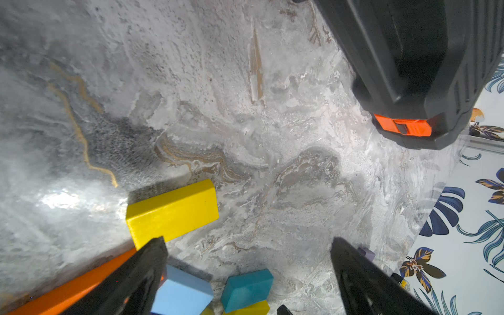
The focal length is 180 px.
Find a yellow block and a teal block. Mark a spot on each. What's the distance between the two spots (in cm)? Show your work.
Yellow block: at (172, 213), depth ≈ 12.5 cm
Teal block: at (247, 288), depth ≈ 19.5 cm
Gap in the image plane ≈ 11.4 cm
Depth gap = 19.5 - 12.5 = 7.0 cm
Total distance = √(gap in the image plane² + depth gap²) = √(11.4² + 7.0²) = 13.4 cm
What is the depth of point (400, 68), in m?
0.166
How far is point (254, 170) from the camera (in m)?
0.171
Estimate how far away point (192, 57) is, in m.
0.118
